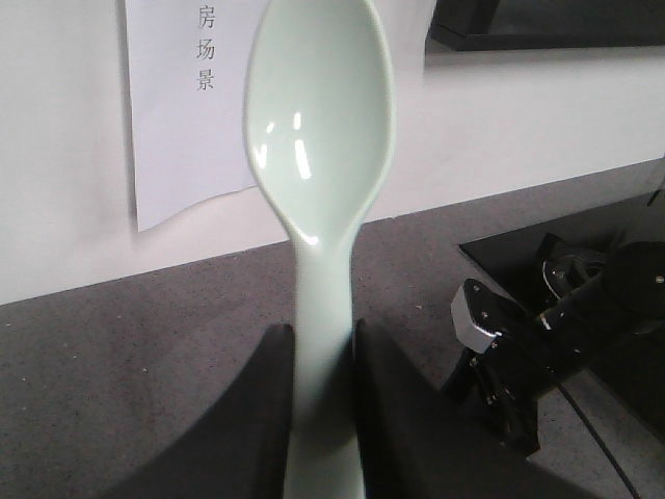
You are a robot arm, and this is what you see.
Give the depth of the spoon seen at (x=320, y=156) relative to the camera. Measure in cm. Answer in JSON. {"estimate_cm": 13.2}
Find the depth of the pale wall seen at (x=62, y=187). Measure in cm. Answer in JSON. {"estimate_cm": 54.9}
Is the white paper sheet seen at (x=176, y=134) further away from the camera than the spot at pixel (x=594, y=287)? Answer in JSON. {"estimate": true}
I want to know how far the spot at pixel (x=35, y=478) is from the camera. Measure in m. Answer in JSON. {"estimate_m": 0.456}
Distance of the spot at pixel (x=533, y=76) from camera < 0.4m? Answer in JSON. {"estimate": false}
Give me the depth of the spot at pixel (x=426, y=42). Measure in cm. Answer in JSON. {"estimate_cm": 67.9}
